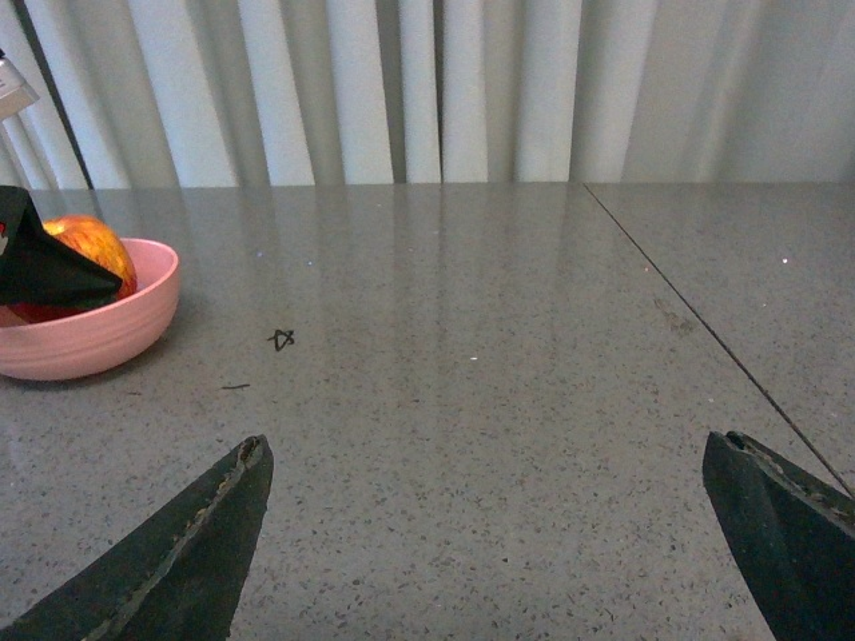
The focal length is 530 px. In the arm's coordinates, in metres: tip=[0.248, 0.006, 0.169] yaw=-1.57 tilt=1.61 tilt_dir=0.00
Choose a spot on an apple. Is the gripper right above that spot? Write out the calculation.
Apple: pixel (82, 233)
Spot straight below the gripper: below the picture
Error right in the picture ~ -0.232 m
Error up in the picture ~ 0.249 m
Picture right, in the arm's axes = (cos(yaw), sin(yaw)) = (cos(-1.57), sin(-1.57)) = (0.001, -1.000)
Picture up, in the arm's axes = (-sin(yaw), cos(yaw)) = (1.000, 0.001)
Move = error right * picture right + error up * picture up = -0.232 * (0.001, -1.000) + 0.249 * (1.000, 0.001) = (0.249, 0.232) m
New position = tip + move = (0.248, 0.006) + (0.249, 0.232) = (0.497, 0.238) m
Length of the move = sqrt(0.249**2 + 0.232**2) = 0.340 m
Lined up (within 0.02 m)? 0.340 >= 0.02, so no
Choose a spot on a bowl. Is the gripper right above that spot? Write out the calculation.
Bowl: pixel (78, 346)
Spot straight below the gripper: below the picture
Error right in the picture ~ -0.208 m
Error up in the picture ~ 0.178 m
Picture right, in the arm's axes = (cos(yaw), sin(yaw)) = (cos(-1.57), sin(-1.57)) = (0.001, -1.000)
Picture up, in the arm's axes = (-sin(yaw), cos(yaw)) = (1.000, 0.001)
Move = error right * picture right + error up * picture up = -0.208 * (0.001, -1.000) + 0.178 * (1.000, 0.001) = (0.178, 0.208) m
New position = tip + move = (0.248, 0.006) + (0.178, 0.208) = (0.426, 0.214) m
Length of the move = sqrt(0.178**2 + 0.208**2) = 0.274 m
Lined up (within 0.02 m)? 0.274 >= 0.02, so no
